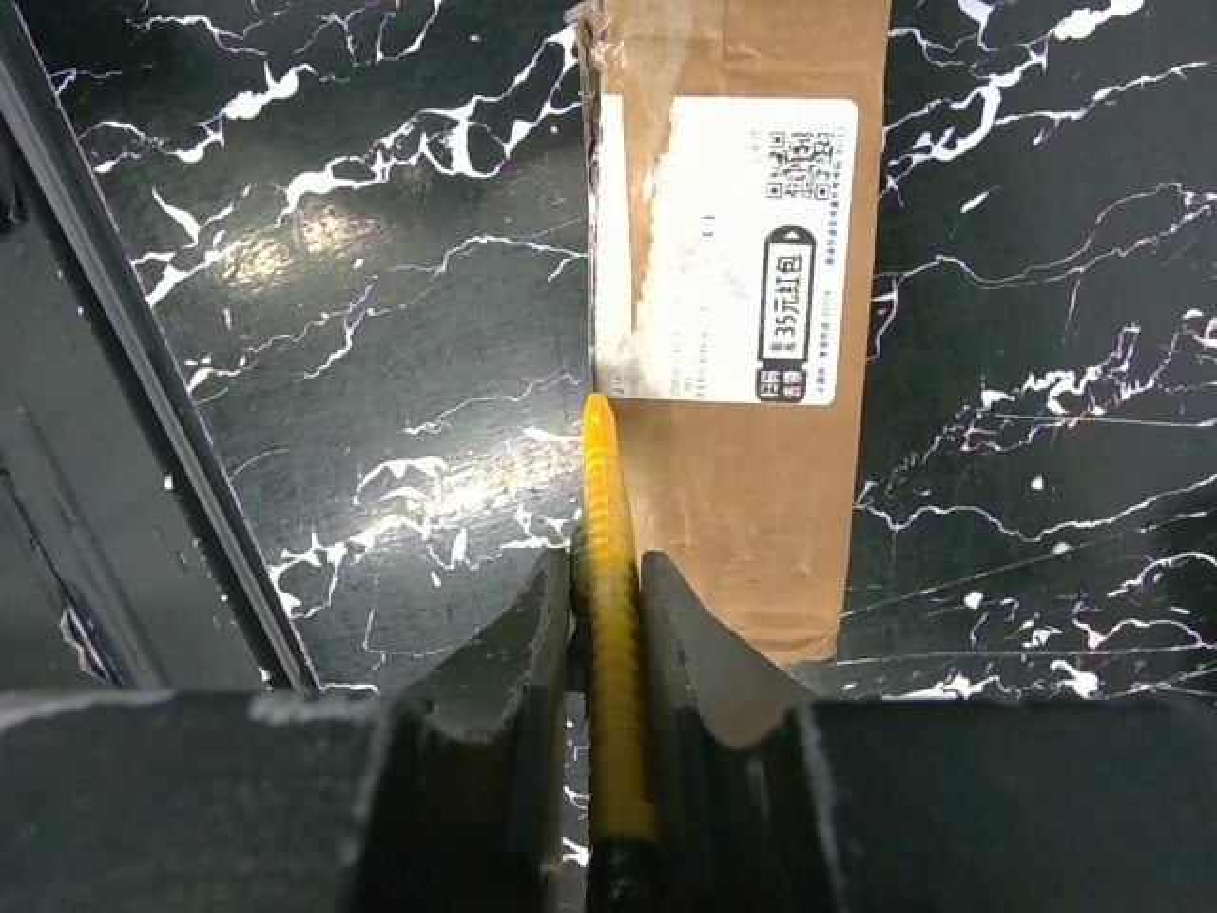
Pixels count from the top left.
will need to grip the white label, how wide is it
(in mm) A rough figure will do.
=> 63mm wide.
distance from camera to the box? (in mm) A rough figure will do.
=> Close to 183mm.
